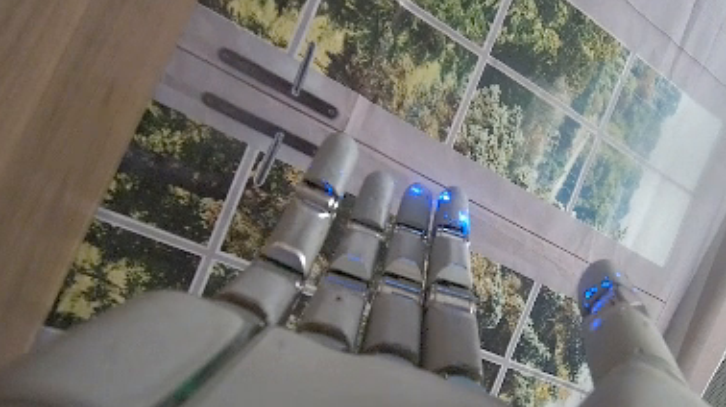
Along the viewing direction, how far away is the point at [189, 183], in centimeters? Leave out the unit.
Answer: 49.9
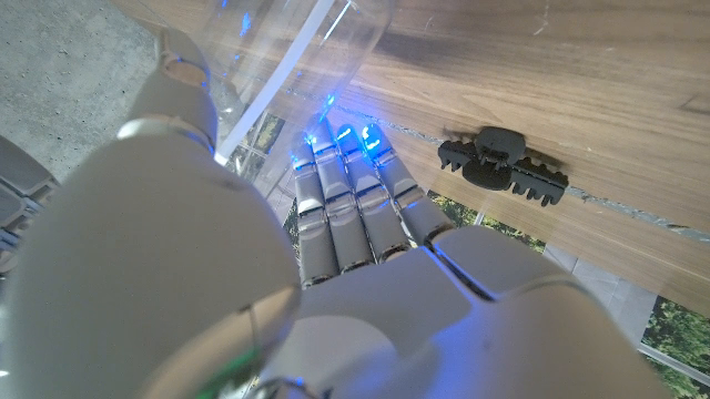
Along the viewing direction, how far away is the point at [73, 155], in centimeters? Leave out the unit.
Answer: 61.4
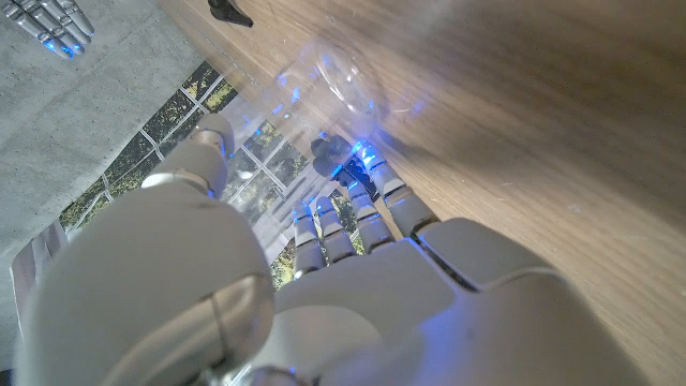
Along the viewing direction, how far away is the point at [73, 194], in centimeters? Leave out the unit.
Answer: 83.1
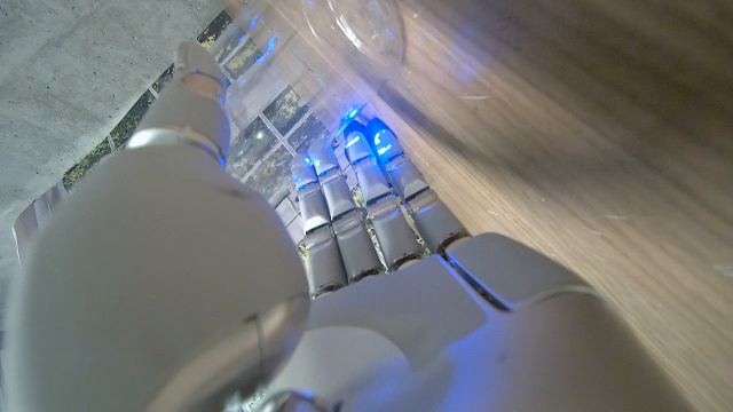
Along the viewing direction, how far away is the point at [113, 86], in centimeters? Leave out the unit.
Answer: 76.4
